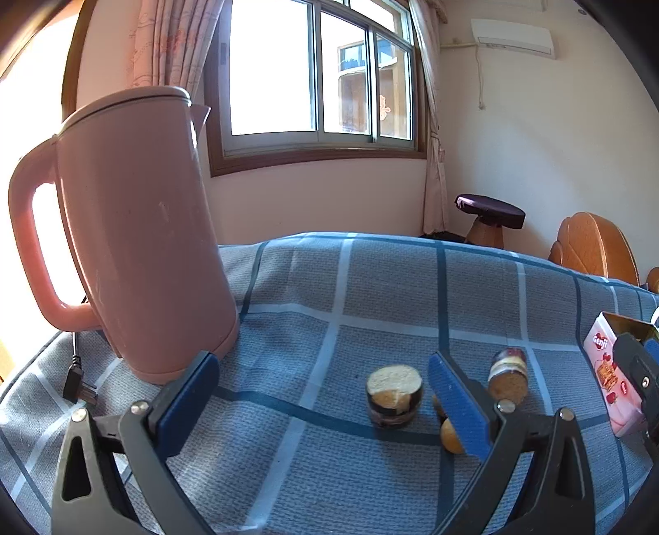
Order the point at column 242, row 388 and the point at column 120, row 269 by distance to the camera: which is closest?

point at column 120, row 269

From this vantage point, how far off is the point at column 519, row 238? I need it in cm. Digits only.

183.0

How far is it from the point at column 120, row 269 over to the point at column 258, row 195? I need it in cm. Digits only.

95.5

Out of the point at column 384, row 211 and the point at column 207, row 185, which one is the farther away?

point at column 384, row 211

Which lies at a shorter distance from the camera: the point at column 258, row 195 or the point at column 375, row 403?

point at column 375, row 403

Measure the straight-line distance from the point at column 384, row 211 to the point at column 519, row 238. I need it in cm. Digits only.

143.8

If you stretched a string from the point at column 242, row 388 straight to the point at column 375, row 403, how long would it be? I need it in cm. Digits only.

10.2

